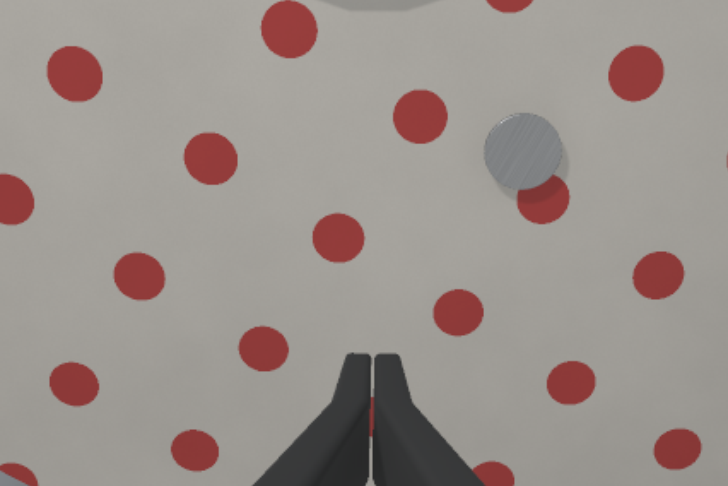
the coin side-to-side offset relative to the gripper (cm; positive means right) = +4.5
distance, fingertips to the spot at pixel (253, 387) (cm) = 9.3
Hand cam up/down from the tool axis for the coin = up
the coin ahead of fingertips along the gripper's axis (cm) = 7.0
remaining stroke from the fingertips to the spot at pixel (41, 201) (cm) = 7.5
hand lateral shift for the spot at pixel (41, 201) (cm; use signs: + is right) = -10.3
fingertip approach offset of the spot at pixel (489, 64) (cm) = 7.3
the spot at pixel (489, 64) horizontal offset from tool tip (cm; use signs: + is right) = +3.4
